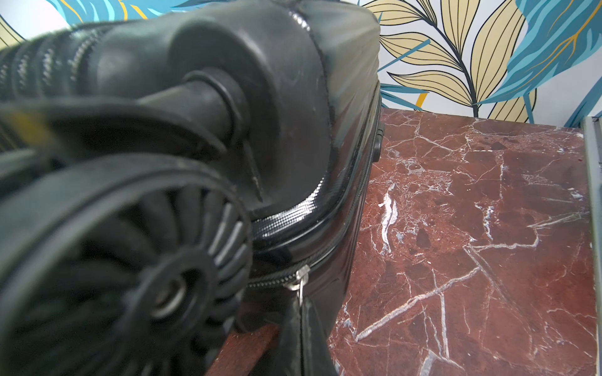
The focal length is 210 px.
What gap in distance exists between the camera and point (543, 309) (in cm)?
18.0

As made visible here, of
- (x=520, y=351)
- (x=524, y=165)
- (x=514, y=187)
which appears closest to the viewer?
(x=520, y=351)

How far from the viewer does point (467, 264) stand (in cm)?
22.0

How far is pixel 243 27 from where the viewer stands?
72 mm

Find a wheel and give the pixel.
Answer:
(169,292)

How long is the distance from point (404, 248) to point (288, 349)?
0.22 m

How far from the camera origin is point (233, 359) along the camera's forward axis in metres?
0.18

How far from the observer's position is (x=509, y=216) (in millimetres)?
255

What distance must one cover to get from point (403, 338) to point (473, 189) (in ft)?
0.76

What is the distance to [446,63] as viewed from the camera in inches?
19.28

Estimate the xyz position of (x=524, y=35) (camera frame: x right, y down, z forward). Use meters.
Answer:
(0.418, -0.267, 0.393)

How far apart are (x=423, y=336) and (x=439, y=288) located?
49mm

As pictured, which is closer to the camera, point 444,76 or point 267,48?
point 267,48

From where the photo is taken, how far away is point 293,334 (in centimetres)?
7.1

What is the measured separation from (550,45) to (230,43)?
599 mm

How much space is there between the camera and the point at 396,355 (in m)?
0.17

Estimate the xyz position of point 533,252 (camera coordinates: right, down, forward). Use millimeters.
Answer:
(241, 64, 218)

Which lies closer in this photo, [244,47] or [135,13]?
[244,47]
